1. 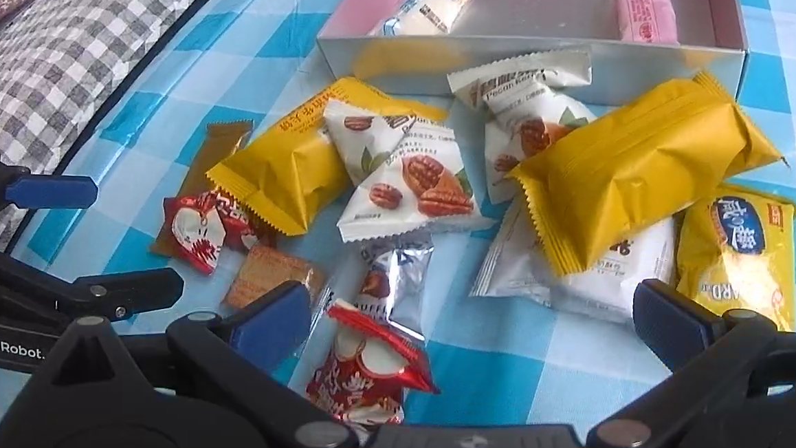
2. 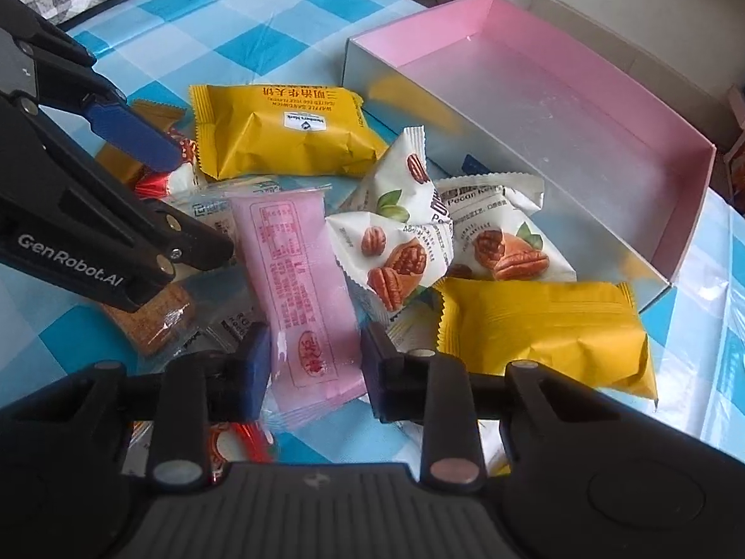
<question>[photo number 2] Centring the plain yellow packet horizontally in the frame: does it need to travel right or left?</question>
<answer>Right</answer>
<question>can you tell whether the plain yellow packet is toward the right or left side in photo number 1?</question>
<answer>Right</answer>
